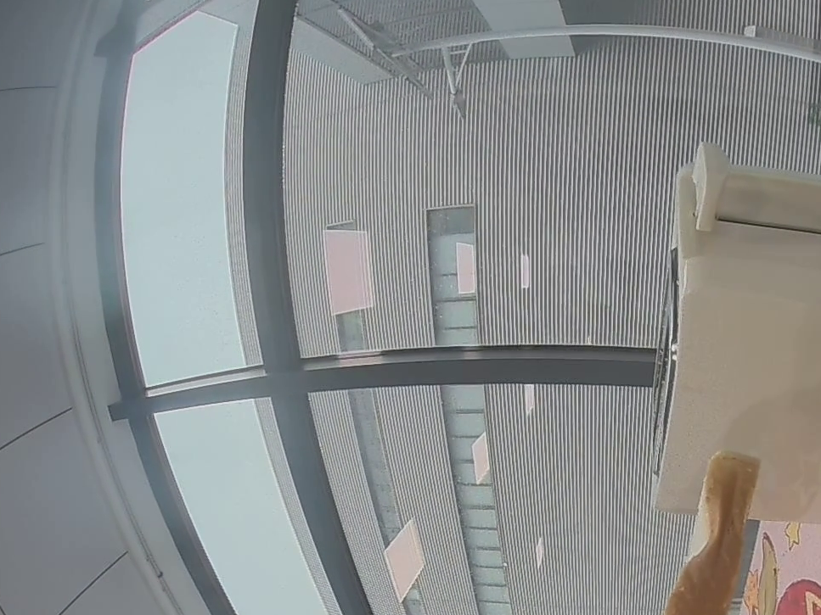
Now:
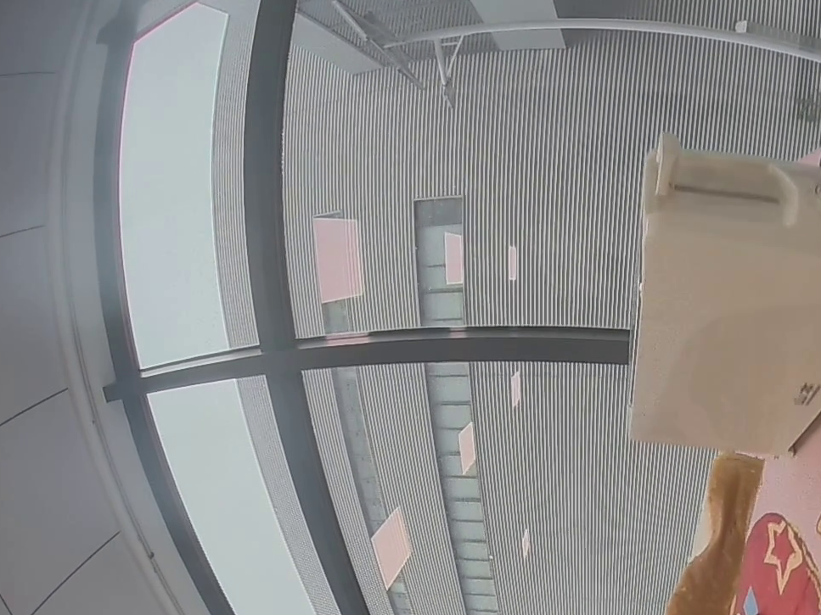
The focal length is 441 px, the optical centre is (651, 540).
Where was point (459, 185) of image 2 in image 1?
[470, 194]
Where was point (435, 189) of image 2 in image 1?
[445, 198]
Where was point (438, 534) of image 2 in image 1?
[452, 545]
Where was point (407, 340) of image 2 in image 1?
[421, 361]
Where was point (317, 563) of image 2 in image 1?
[329, 582]
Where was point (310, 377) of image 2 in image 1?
[323, 397]
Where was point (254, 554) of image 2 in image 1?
[266, 571]
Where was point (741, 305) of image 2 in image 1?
[805, 379]
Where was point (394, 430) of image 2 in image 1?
[406, 450]
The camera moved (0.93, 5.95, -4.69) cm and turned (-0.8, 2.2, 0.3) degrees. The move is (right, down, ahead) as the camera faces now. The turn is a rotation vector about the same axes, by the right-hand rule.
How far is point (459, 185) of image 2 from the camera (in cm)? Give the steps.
Same point in image 1: (470, 194)
Lens distortion: too large to triangulate
Estimated depth ≈ 89.4 cm
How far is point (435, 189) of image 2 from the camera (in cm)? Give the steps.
Same point in image 1: (445, 198)
Lens distortion: too large to triangulate
Estimated depth ≈ 89.2 cm
